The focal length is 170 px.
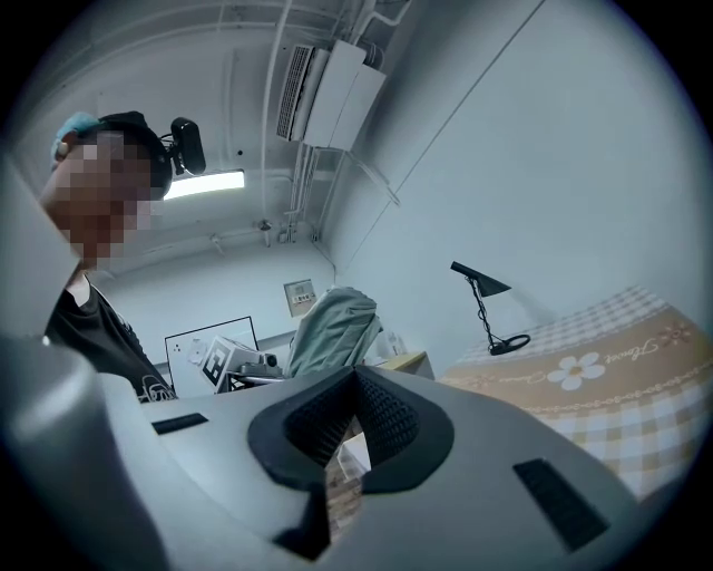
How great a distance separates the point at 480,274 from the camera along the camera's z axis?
722mm

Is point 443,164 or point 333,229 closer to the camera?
point 443,164

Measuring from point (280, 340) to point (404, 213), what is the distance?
7.676ft

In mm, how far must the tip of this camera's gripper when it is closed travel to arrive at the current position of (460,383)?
764

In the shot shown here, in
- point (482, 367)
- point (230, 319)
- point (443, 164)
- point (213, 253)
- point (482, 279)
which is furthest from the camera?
point (213, 253)

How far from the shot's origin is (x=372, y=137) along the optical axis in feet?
4.81

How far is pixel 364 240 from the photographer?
2.05 m

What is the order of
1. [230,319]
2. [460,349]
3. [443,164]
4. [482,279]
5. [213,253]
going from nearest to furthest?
[482,279]
[443,164]
[460,349]
[230,319]
[213,253]

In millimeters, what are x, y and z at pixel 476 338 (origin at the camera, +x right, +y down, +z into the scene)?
(888, 404, 1055)

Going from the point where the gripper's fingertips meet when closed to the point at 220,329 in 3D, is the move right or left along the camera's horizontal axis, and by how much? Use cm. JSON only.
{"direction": "left", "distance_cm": 162.0}

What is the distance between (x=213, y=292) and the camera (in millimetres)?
2131

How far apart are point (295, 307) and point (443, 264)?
86.41 inches

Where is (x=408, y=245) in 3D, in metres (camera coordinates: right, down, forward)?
(0.479, -0.346, 1.481)

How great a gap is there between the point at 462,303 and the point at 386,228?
1035 mm

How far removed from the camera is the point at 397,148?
126.9 centimetres

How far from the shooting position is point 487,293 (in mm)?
691

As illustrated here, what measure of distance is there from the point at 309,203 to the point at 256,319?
196.1 centimetres

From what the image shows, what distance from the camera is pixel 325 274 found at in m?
3.00

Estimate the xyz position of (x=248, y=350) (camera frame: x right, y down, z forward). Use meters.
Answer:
(-0.151, 0.095, 0.205)

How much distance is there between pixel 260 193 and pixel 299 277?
1442 millimetres

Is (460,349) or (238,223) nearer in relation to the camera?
(460,349)

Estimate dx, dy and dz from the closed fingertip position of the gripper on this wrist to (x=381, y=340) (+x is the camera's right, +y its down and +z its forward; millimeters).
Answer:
(327, 661, 1923)

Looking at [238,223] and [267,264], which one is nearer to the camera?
[238,223]

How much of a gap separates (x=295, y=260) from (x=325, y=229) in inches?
31.23

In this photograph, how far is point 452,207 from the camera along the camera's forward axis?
102.9cm

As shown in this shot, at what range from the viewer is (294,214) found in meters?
2.48

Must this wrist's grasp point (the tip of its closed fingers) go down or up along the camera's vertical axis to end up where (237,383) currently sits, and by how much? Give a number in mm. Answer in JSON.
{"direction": "down", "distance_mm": 74}
